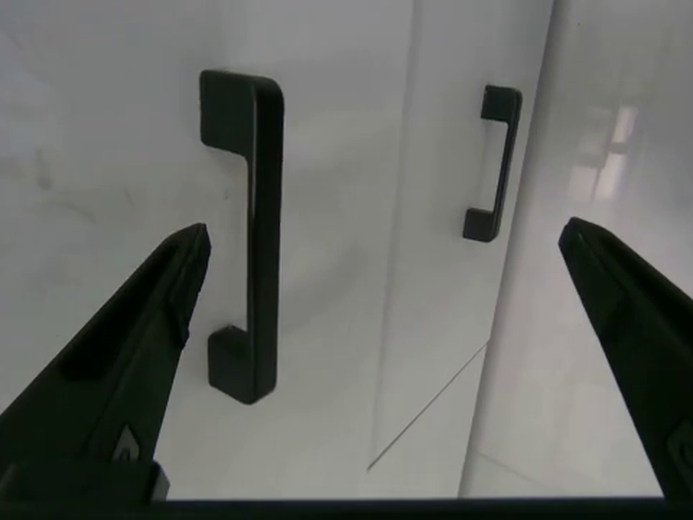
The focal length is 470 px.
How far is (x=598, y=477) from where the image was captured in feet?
1.681

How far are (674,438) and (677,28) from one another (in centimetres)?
41.8

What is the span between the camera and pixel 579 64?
0.433 meters

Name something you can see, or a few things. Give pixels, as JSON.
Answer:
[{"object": "drawer handle", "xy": [256, 239]}]

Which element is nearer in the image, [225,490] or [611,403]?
[225,490]

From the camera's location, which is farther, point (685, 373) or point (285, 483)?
point (285, 483)

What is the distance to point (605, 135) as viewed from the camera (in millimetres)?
425

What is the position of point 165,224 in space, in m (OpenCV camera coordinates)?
(-0.063, -0.012, 0.165)

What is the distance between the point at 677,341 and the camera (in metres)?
0.084

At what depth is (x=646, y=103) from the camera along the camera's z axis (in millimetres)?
400

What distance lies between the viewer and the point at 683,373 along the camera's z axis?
0.264ft

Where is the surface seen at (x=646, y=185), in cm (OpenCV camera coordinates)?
(26.8, -6.6, 41.6)

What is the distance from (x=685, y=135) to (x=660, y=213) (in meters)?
0.068

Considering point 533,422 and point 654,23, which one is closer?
point 654,23

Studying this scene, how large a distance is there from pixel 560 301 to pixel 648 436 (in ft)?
1.398

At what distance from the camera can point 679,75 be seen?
384 millimetres

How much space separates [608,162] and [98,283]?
0.434m

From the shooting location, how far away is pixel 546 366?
51.0cm
